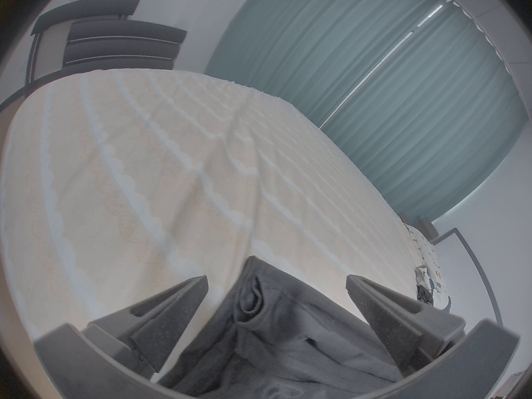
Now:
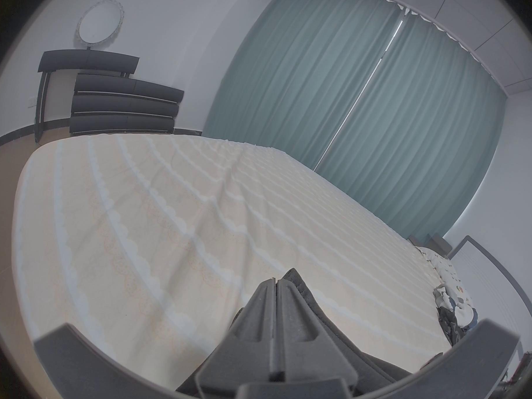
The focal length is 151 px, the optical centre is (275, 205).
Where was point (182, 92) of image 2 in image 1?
[184, 32]
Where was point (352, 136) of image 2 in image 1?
[364, 102]
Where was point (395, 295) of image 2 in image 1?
[385, 263]
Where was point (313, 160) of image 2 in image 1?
[319, 119]
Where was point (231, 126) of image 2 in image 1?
[235, 72]
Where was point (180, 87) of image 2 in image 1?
[182, 27]
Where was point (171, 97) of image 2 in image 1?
[172, 38]
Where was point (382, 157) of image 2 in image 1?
[391, 131]
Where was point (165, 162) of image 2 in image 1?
[167, 96]
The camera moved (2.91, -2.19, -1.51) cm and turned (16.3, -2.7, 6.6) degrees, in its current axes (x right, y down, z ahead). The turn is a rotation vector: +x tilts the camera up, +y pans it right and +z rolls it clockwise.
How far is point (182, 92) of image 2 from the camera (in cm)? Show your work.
Match in image 1: (184, 32)
Lens distortion: too large to triangulate
Depth by eye ≈ 140.4 cm
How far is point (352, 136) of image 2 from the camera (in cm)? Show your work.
Match in image 1: (364, 102)
Lens distortion: too large to triangulate
Depth by eye ≈ 134.2 cm
